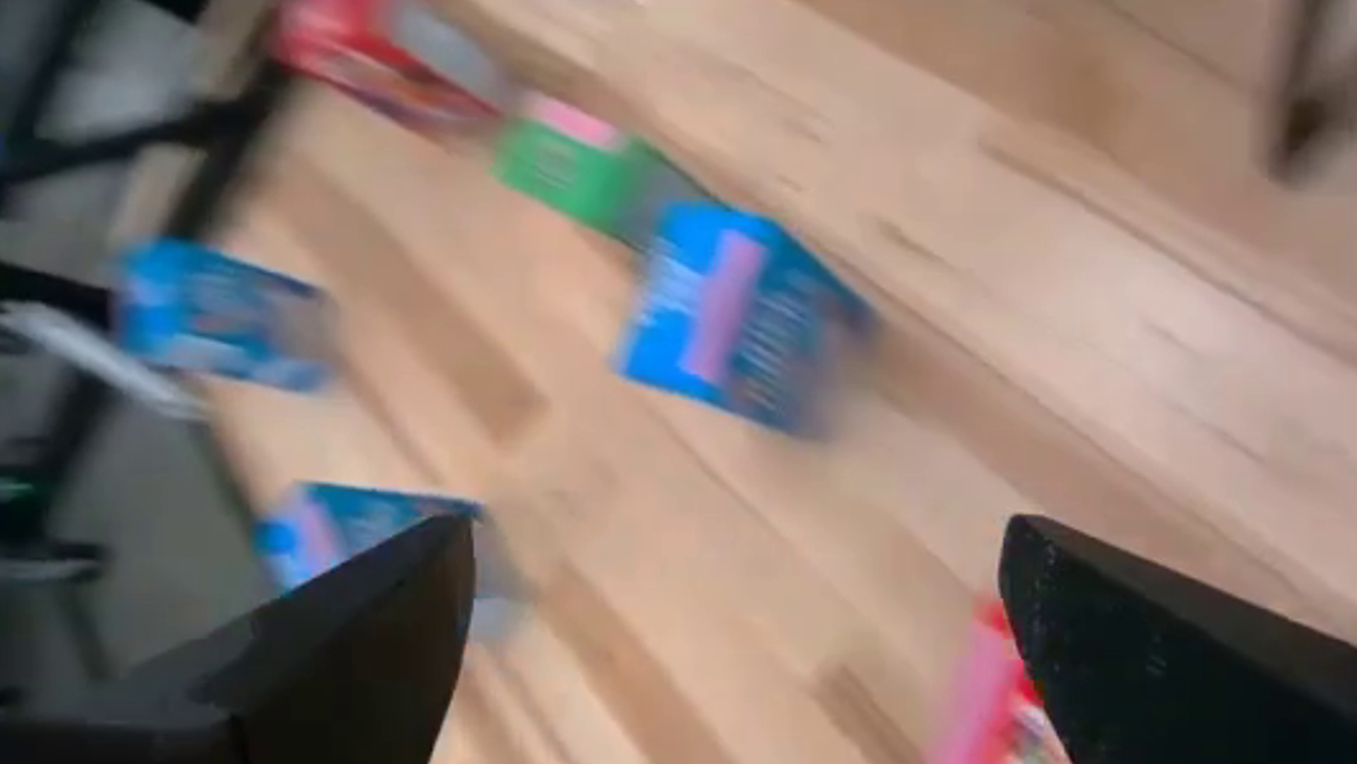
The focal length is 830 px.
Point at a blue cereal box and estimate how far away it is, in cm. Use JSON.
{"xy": [225, 317], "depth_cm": 55.0}
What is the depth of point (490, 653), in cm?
48.9
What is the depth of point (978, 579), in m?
0.352
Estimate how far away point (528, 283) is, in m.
0.522
